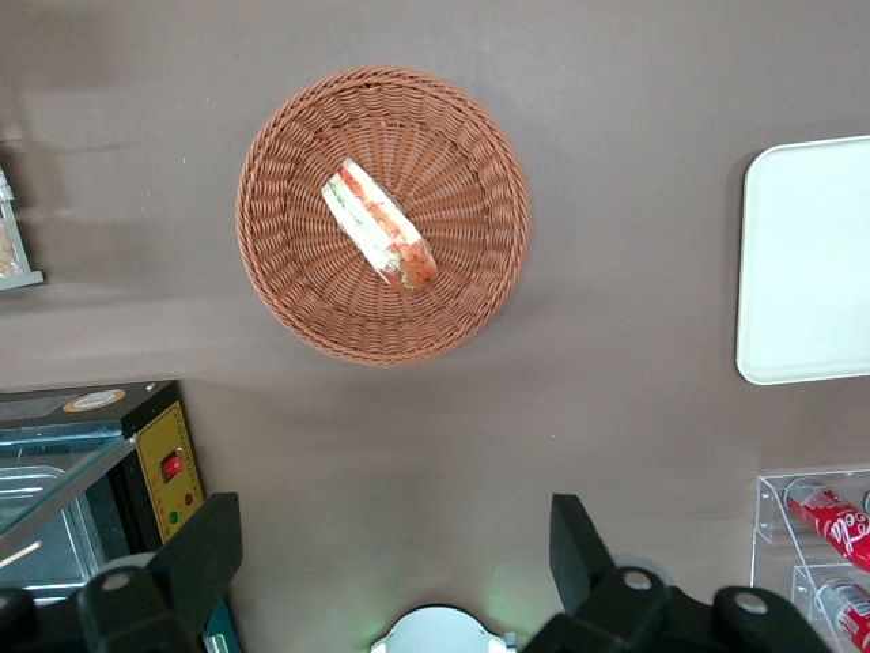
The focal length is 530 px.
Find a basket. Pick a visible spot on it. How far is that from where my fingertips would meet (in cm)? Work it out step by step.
Where the fingertips would meet: pixel (399, 502), depth ≈ 16.3 cm
Basket: pixel (265, 260), depth ≈ 54.9 cm
Ahead = object depth - fingertip depth = 54.9 - 16.3 = 38.6 cm
Right of the fingertips ≈ -16.8 cm
Down from the fingertips ≈ -12.9 cm
Total distance = sqrt(ahead^2 + right^2 + down^2) = sqrt(38.6^2 + (-16.8)^2 + (-12.9)^2) = 44.0 cm
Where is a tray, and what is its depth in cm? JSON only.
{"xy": [809, 260], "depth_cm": 57.7}
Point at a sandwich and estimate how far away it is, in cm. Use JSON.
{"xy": [381, 226], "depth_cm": 47.5}
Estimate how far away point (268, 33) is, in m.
0.53
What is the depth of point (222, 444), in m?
0.66
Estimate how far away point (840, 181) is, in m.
0.55
